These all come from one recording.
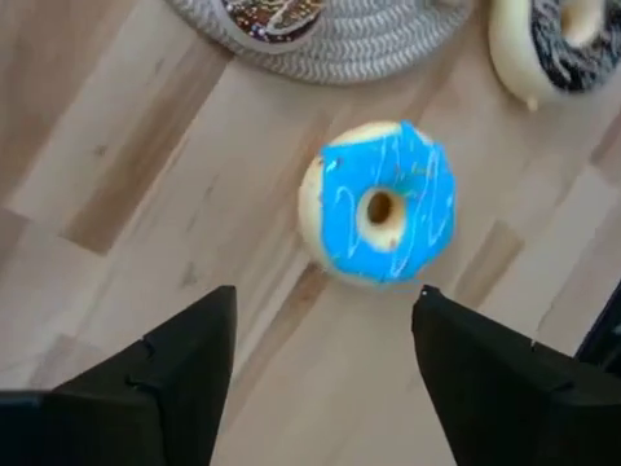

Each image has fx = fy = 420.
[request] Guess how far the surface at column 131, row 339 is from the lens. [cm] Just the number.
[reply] 21.6
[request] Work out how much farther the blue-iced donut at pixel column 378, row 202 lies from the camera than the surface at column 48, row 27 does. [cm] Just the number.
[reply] 5.0
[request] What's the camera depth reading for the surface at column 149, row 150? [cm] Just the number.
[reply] 20.0
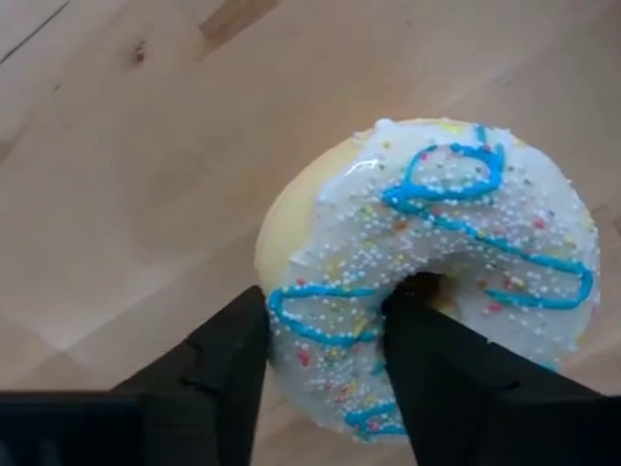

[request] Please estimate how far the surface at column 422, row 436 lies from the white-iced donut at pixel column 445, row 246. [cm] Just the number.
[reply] 3.7
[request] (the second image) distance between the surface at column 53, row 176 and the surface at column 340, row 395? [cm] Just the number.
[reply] 10.4
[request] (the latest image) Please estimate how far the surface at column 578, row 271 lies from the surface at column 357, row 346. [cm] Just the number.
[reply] 4.7
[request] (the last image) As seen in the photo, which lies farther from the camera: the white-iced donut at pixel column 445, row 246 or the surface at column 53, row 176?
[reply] surface at column 53, row 176
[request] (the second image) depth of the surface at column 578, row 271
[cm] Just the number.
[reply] 8.6
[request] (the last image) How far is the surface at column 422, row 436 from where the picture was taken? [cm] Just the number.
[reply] 8.1
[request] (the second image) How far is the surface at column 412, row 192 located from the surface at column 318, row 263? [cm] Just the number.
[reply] 2.2
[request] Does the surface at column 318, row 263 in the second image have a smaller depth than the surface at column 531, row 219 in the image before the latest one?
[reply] yes
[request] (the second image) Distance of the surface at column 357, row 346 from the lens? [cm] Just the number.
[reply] 9.0
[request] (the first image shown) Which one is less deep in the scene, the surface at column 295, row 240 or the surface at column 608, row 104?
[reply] surface at column 295, row 240
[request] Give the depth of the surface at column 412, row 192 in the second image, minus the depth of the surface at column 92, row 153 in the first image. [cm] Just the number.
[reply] -11.4
